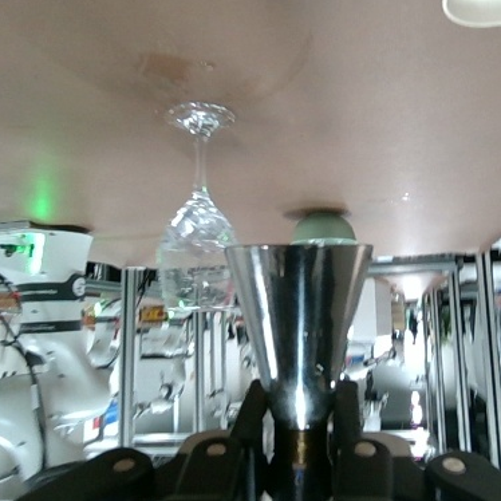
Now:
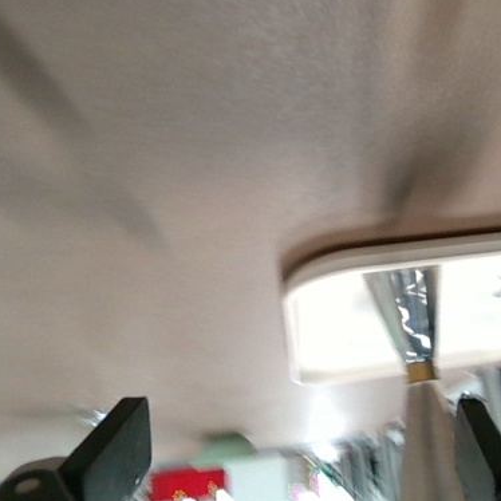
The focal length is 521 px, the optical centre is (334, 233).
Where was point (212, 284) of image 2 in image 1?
out of view
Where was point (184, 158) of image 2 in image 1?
out of view
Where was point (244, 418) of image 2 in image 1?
[349, 164]
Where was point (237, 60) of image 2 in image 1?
out of view
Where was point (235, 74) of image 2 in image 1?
out of view
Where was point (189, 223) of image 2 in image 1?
out of view
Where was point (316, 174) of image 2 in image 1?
out of view
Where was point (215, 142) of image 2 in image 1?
out of view
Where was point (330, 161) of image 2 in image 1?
out of view
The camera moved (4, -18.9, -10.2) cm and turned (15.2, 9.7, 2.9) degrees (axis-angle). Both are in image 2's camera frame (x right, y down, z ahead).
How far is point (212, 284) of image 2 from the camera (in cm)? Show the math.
In image 1: out of view, so can't triangulate
Estimated depth ≈ 25.7 cm
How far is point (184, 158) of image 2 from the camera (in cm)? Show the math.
In image 1: out of view, so can't triangulate
Estimated depth ≈ 15.4 cm
